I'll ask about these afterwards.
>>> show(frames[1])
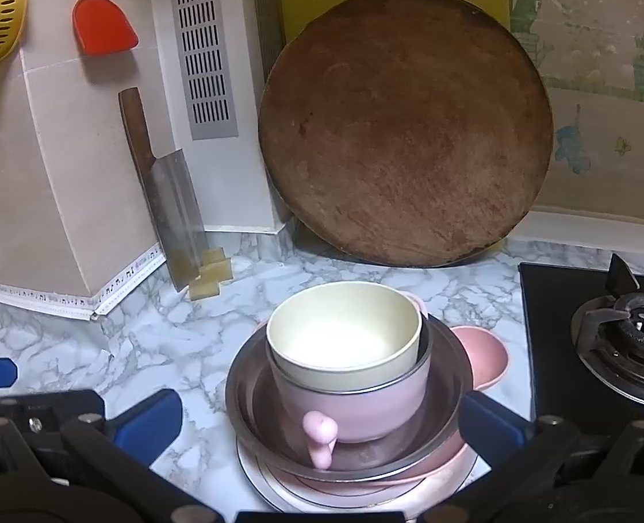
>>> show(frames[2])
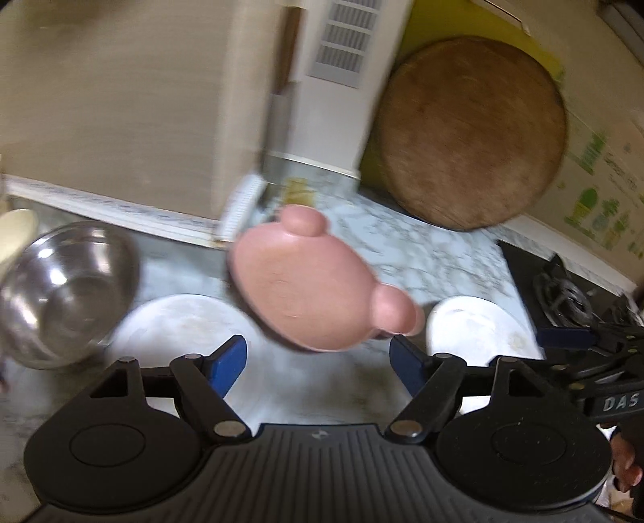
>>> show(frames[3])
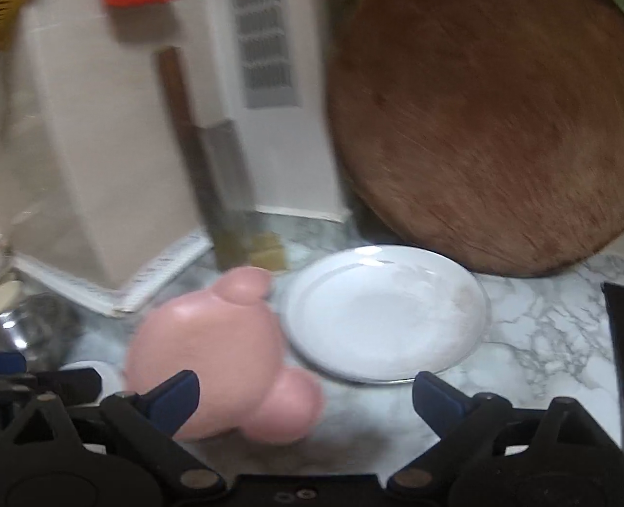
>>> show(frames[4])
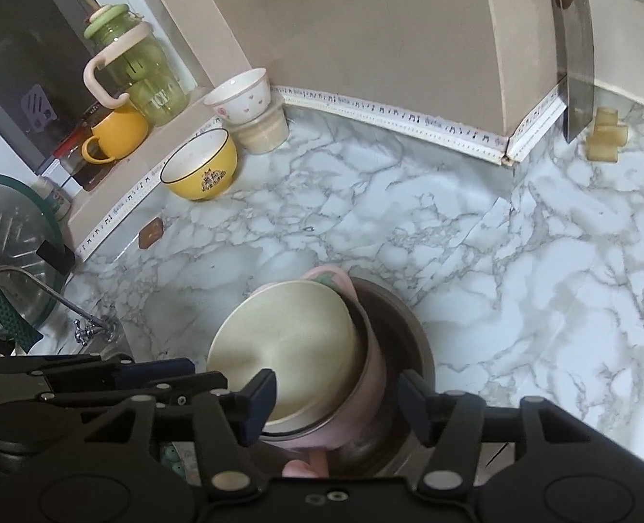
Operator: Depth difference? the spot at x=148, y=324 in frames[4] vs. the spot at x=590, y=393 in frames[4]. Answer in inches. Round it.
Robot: 9 in
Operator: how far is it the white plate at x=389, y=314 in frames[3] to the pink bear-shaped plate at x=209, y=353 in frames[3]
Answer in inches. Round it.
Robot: 8 in
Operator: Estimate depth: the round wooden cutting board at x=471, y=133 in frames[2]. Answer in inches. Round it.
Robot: 16 in
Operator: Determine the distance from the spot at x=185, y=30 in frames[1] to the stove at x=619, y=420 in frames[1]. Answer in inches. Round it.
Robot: 27 in
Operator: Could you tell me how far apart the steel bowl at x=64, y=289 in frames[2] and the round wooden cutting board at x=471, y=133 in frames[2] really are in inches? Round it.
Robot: 24 in
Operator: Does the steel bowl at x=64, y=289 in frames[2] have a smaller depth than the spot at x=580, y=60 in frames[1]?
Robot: yes
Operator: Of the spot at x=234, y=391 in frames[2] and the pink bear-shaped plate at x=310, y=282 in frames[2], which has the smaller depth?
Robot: the spot at x=234, y=391 in frames[2]
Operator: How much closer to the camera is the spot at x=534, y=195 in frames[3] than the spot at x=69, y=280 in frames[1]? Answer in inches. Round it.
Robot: 6 in
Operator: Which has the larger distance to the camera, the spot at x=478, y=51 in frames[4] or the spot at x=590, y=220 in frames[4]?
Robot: the spot at x=590, y=220 in frames[4]
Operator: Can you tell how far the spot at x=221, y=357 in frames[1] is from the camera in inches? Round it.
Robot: 19 in
